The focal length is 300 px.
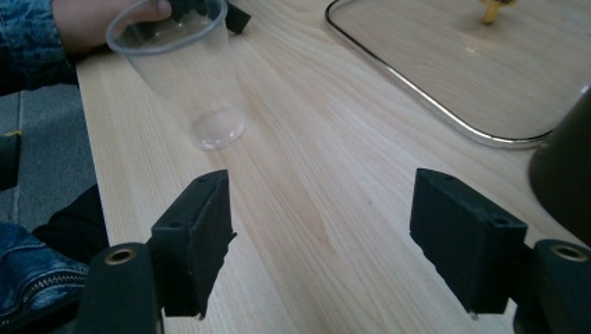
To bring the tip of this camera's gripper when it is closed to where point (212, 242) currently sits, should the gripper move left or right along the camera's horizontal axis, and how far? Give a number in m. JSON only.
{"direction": "left", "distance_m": 0.031}

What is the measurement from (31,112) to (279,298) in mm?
1731

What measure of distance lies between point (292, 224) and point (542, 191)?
15.0 cm

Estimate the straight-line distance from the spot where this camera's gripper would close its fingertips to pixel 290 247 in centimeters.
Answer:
8.2

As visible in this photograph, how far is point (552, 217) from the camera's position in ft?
0.569

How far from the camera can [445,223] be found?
0.272 ft

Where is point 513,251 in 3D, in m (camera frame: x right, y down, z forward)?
(0.049, 0.019, 0.068)

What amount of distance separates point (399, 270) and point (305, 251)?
0.174 feet

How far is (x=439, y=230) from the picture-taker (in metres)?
0.085

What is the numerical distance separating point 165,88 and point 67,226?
294 mm

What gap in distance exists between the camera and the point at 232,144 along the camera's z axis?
237 millimetres

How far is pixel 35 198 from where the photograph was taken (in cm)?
106.5

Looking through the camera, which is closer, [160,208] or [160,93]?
[160,93]

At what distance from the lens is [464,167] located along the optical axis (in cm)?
20.0

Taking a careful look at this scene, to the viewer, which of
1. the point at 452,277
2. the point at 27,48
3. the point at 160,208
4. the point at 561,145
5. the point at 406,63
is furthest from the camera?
the point at 27,48

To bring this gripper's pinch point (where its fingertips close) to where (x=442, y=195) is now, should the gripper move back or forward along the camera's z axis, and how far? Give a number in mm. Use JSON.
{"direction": "back", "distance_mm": 29}

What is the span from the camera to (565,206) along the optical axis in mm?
165

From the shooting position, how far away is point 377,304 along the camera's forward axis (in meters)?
0.158

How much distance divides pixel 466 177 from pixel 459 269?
0.451 ft

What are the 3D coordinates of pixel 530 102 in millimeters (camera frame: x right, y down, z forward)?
(177, -49, 227)

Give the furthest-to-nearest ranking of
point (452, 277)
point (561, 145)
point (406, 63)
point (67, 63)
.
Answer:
point (67, 63)
point (406, 63)
point (561, 145)
point (452, 277)

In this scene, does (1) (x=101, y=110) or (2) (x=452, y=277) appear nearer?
(2) (x=452, y=277)

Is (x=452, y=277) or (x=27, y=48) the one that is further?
(x=27, y=48)

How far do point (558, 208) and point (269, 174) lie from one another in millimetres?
173

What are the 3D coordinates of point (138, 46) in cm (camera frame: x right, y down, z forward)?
(-10.1, -7.8, 19.5)

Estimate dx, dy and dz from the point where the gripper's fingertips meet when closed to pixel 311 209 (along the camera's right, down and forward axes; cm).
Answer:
(0.2, 2.1, 8.3)

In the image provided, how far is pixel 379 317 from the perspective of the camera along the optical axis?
154 mm
